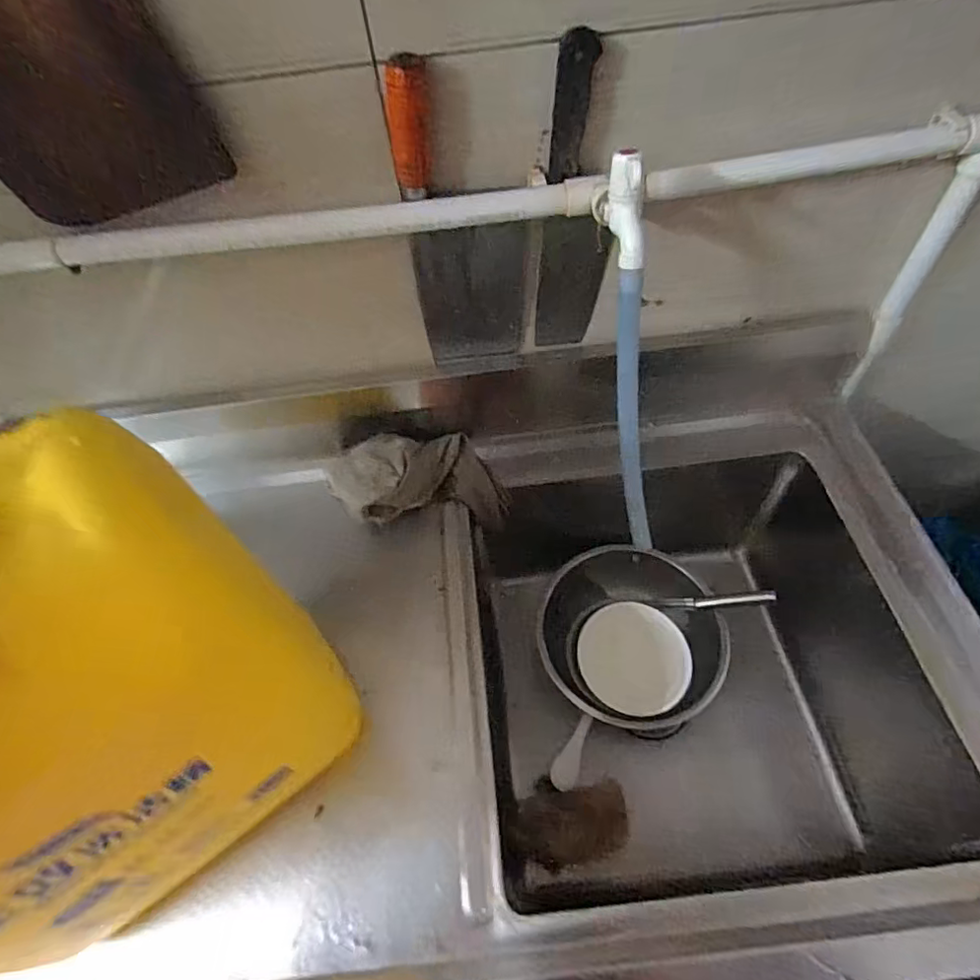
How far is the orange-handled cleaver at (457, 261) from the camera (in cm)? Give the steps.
Edge pixels: (421, 56), (477, 359)
Actual span ≈ 31.5 cm
Apparent span = √((477 − 421)² + (359 − 56)²) = 308 px
Focal length ≈ 550 px
Depth = focal length × actual span ÷ apparent span = 550 × 31.5 ÷ 308 = 56.2 cm
